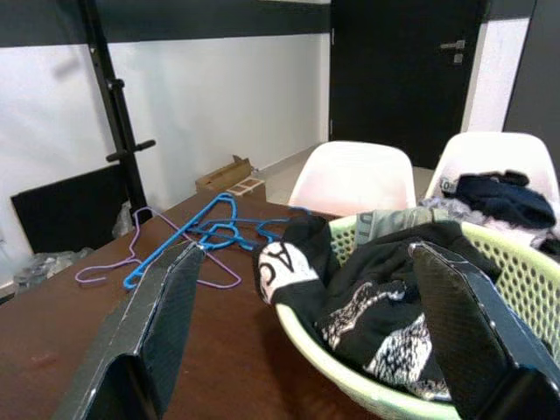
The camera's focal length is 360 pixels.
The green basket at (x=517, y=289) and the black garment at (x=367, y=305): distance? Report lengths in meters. 0.199 m.
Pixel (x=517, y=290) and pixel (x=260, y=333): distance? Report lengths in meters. 0.308 m.
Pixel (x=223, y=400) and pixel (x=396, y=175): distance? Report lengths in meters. 0.628 m.
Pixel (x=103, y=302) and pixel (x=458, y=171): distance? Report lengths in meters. 0.975 m.
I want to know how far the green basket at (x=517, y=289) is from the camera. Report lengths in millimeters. 410 mm.
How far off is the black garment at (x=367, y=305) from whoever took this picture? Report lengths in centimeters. 34.9 cm.
